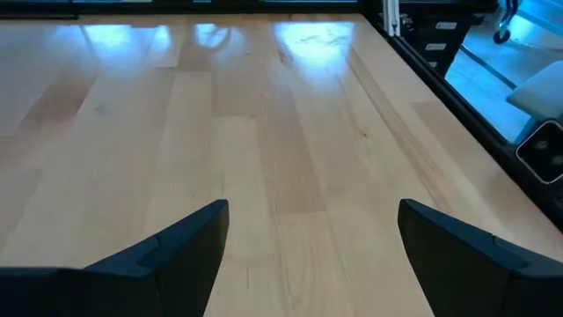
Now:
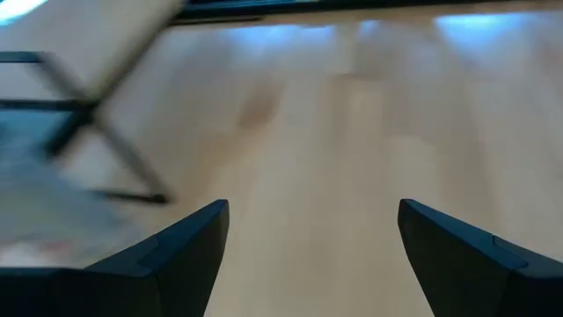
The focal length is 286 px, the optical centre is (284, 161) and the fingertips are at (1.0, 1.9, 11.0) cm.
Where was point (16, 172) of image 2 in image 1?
out of view
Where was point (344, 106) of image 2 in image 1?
[167, 96]
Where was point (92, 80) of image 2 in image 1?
out of view
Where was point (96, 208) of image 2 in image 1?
out of view
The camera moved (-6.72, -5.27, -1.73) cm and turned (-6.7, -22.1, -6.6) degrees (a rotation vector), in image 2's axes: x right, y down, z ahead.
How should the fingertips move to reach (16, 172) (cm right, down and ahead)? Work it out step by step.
Match in image 1: out of view, so can't triangulate
Depth ≈ 17.5 cm
Right of the camera ≈ -16.6 cm
Down from the camera ≈ 0.7 cm
From the fingertips = (right, down, depth) - fingertips = (-16.6, 0.7, 17.5) - (1.0, 1.9, 11.0) = (-17.6, -1.2, 6.5) cm
Between the fingers? no
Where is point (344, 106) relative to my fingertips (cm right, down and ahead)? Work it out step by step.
Match in image 1: (167, 96)
Lens distortion: small
Corrected for the turn = (167, 96) rotated by (6.7, 22.1, 6.6) degrees = (291, 59)
Shift in x = 291 - 344 = -53 px
Pixels from centre = 291 - 284 = 7 px
Depth = (focal length × move right - pixels from centre × move ahead) / shift = (286 × (-6.72) - 7 × (-1.73)) / (-53) = (-1921.92 - (-12.11)) / (-53) = -1909.81 / (-53) = 36.0 cm
Right of the camera = (x - centre x) × depth / focal length = (344 - 284) × 36.0 / 286 = 7.6 cm
Down from the camera = (y - centre y) × depth / focal length = (106 - 161) × 36.0 / 286 = -6.9 cm
From the fingertips = (right, down, depth) - fingertips = (7.6, -6.9, 36.0) - (1.0, 1.9, 11.0) = (6.6, -8.8, 25.0) cm
Between the fingers? no
